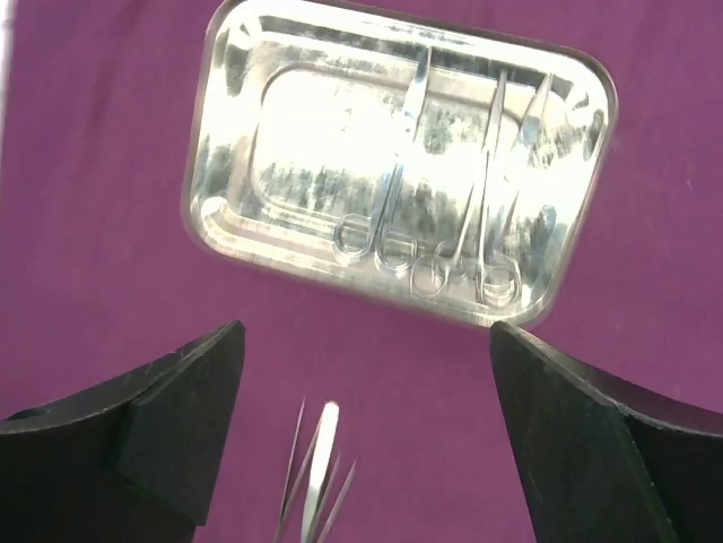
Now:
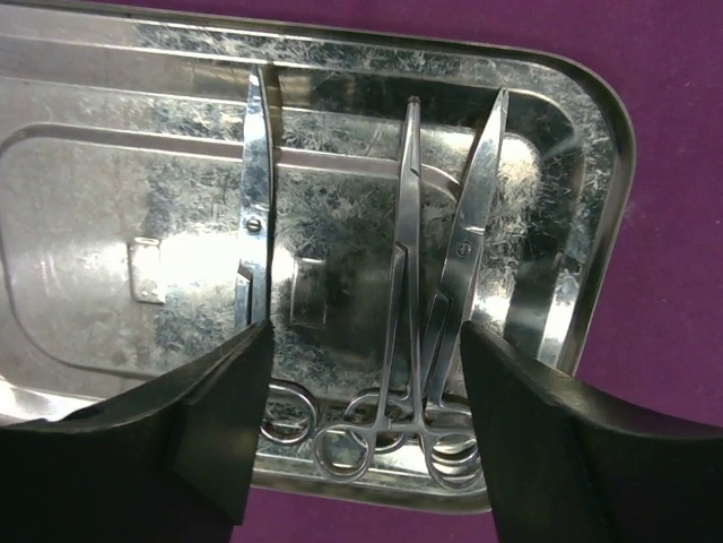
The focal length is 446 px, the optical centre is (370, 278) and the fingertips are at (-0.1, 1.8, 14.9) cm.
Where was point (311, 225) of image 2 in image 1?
[437, 131]
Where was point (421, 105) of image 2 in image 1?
[507, 74]
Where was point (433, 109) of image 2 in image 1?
[513, 75]
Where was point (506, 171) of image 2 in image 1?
[548, 114]
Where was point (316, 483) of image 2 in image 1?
[405, 300]
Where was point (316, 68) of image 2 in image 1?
[457, 51]
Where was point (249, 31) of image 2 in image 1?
[426, 26]
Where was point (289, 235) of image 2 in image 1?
[424, 136]
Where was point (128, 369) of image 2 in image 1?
[306, 209]
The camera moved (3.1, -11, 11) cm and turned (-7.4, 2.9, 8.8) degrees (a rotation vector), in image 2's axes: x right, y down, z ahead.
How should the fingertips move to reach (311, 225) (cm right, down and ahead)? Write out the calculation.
Match in image 1: (437, 131)
Lens distortion: small
With the camera's turn undone = (437, 131) rotated by (7.4, -2.9, -8.8) degrees = (388, 58)
Disparity in y = 58 - 225 = -167 px
Pixels from centre = 58 - 278 = -220 px
Depth = (focal length × move down - pixels from centre × move ahead) / disparity = (446 × (-11) - (-220) × 11) / (-167) = (-4906 - (-2420)) / (-167) = -2486 / (-167) = 14.9 cm
Right of the camera = (x - centre x) × depth / focal length = (311 - 370) × 14.9 / 446 = -2.0 cm
Down from the camera = (y - centre y) × depth / focal length = (225 - 278) × 14.9 / 446 = -1.8 cm
From the fingertips = (right, down, depth) - fingertips = (-2.0, -1.8, 14.9) - (-0.1, 1.8, 14.9) = (-1.9, -3.6, 0.0) cm
Would closing now pinch that exact spot? no
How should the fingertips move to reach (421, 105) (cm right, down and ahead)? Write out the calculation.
Match in image 1: (507, 74)
Lens distortion: small
With the camera's turn undone = (507, 74) rotated by (7.4, -2.9, -8.8) degrees = (453, -16)
Disparity in y = -16 - 105 = -121 px
Pixels from centre = -16 - 278 = -294 px
Depth = (focal length × move down - pixels from centre × move ahead) / disparity = (446 × (-11) - (-294) × 11) / (-121) = (-4906 - (-3234)) / (-121) = -1672 / (-121) = 13.8 cm
Right of the camera = (x - centre x) × depth / focal length = (421 - 370) × 13.8 / 446 = 1.6 cm
Down from the camera = (y - centre y) × depth / focal length = (105 - 278) × 13.8 / 446 = -5.4 cm
From the fingertips = (right, down, depth) - fingertips = (1.6, -5.4, 13.8) - (-0.1, 1.8, 14.9) = (1.7, -7.2, -1.1) cm
Would closing now pinch that exact spot? no
